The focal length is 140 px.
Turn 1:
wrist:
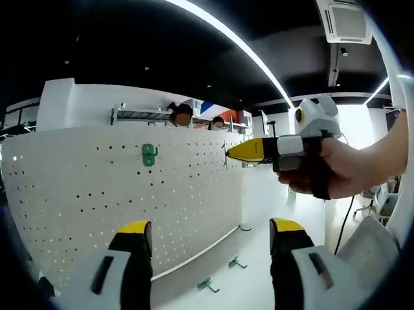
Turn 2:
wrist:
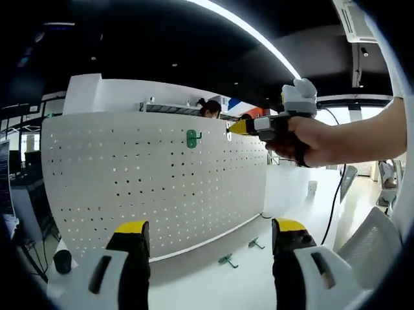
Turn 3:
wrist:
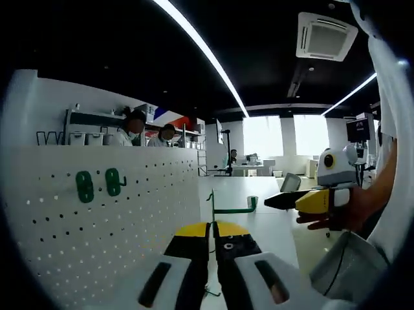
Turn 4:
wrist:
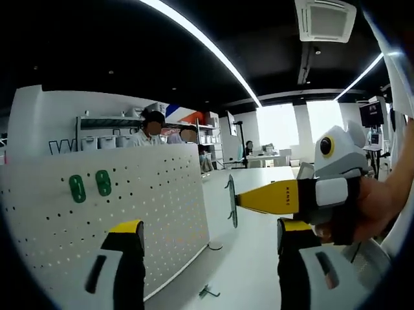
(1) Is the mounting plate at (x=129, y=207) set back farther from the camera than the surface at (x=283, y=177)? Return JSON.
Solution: {"estimate": false}
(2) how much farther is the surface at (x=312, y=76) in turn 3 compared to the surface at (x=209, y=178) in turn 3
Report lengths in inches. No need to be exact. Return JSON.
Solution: {"estimate_in": 22}
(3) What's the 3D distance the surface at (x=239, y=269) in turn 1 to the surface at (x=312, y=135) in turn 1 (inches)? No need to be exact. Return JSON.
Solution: {"estimate_in": 14}
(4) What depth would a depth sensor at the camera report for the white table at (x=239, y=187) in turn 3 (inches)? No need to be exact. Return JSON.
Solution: {"estimate_in": 52}
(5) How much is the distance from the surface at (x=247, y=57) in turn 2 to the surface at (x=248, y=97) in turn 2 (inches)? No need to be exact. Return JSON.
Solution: {"estimate_in": 68}
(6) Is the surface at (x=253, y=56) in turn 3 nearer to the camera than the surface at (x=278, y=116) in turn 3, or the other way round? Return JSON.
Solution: {"estimate": "surface at (x=253, y=56) in turn 3"}
